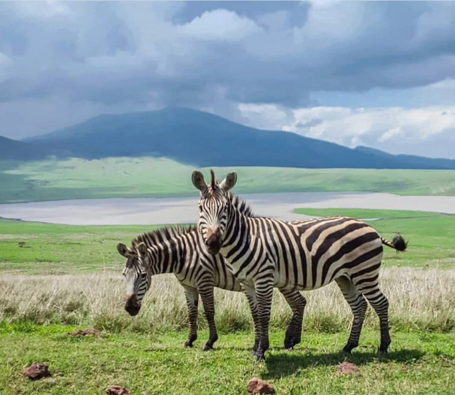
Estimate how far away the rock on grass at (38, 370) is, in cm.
597.7
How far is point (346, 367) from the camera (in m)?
6.191
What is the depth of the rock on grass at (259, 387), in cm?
552.7
